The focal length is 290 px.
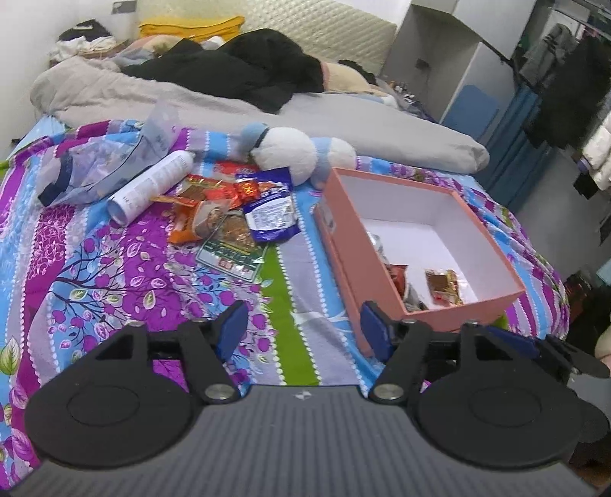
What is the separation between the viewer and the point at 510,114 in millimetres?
1889

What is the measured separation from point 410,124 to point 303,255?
844 millimetres

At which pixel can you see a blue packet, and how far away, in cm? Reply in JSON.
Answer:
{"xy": [271, 213], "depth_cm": 50.2}

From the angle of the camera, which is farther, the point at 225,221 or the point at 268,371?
the point at 225,221

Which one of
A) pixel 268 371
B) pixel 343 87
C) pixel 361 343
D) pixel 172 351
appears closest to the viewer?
pixel 172 351

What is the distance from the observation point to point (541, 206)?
1.86 meters

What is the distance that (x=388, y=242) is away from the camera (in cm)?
59.1

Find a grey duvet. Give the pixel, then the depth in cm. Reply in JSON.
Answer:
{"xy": [343, 114], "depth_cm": 90.3}

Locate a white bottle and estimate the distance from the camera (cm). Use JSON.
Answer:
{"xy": [149, 187], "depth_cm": 43.8}

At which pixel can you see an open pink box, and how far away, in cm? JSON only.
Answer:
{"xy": [343, 244], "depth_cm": 45.9}

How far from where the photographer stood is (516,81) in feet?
5.45

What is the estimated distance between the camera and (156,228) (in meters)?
0.44

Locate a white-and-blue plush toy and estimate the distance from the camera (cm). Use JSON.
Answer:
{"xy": [290, 152], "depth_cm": 56.8}

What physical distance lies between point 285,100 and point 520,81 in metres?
2.27

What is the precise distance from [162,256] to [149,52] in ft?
2.97

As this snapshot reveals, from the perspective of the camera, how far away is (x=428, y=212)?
2.136 ft

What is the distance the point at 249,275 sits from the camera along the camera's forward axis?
1.415ft

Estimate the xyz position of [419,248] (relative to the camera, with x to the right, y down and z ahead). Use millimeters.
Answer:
(256, 16, 611)

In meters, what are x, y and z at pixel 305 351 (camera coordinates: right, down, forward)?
(0.000, 0.149, 0.368)

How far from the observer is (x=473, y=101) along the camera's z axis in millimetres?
1597

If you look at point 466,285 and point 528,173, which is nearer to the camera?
point 466,285

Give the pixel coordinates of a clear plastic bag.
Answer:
(102, 168)

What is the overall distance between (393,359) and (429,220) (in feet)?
2.19
